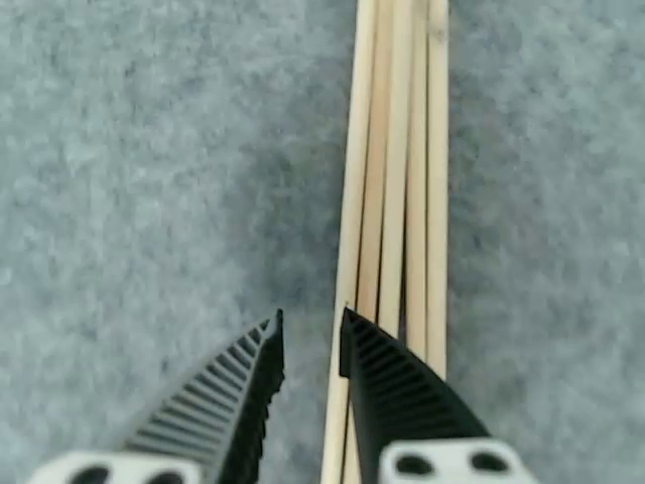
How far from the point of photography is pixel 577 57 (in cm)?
13.2

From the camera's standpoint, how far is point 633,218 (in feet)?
0.44

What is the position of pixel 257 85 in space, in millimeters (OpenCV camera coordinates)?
(-19, -46, 133)

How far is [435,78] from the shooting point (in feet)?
0.42

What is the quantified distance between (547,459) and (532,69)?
4.61 inches

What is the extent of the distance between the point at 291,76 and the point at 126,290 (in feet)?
0.27

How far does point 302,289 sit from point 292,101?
56mm

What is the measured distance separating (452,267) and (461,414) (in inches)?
2.31

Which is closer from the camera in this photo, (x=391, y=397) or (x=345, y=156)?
(x=391, y=397)

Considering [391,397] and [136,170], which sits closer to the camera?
[391,397]

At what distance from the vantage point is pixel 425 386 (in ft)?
0.30

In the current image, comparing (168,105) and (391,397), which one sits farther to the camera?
(168,105)

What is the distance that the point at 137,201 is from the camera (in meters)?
0.14

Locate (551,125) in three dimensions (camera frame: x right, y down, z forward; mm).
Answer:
(67, -34, 133)

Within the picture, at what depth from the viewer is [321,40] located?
0.13 meters

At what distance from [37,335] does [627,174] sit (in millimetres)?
183

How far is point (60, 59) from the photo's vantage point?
134mm

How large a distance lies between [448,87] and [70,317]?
132 millimetres

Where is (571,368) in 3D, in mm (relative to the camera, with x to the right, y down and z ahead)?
(76, 38, 138)

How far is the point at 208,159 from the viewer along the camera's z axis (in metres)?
0.14

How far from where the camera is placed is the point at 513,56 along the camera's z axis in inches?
5.19
